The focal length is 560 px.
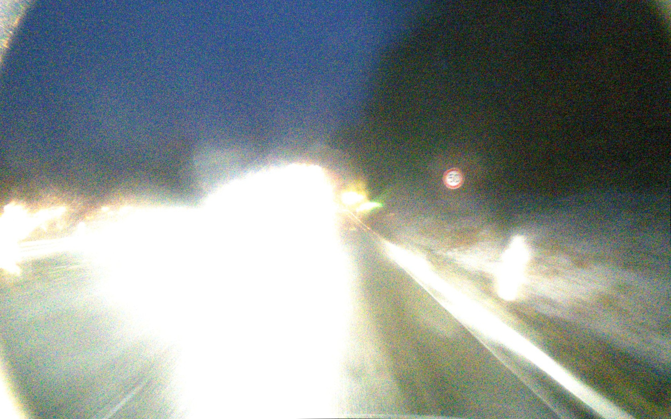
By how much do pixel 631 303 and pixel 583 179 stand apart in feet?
28.4

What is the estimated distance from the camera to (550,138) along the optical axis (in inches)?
640

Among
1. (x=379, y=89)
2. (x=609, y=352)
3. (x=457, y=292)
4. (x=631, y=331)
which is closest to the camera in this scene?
(x=631, y=331)

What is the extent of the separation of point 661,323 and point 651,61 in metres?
7.87

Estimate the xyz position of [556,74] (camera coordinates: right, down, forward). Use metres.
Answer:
(6.53, -3.81, 17.13)

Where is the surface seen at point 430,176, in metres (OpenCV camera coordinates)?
(2.73, -0.86, 17.29)

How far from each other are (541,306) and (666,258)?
176cm

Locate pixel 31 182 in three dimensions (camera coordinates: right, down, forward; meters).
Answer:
(-6.28, -0.47, 11.45)

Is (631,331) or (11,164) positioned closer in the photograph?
(631,331)

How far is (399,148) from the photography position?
17333mm

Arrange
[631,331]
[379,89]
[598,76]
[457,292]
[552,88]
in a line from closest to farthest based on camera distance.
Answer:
[631,331]
[457,292]
[598,76]
[552,88]
[379,89]

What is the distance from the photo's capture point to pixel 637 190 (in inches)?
474

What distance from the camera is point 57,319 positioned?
738 centimetres

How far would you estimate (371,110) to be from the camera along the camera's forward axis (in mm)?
53225

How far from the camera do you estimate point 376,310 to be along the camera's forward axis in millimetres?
8261

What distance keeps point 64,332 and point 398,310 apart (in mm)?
4421

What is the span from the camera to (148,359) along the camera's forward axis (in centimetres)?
581

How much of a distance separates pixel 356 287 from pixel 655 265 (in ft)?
16.5

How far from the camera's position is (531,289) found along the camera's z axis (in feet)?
29.7

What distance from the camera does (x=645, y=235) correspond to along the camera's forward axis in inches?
357

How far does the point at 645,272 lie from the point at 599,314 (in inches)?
45.8

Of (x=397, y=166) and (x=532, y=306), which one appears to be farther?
(x=397, y=166)
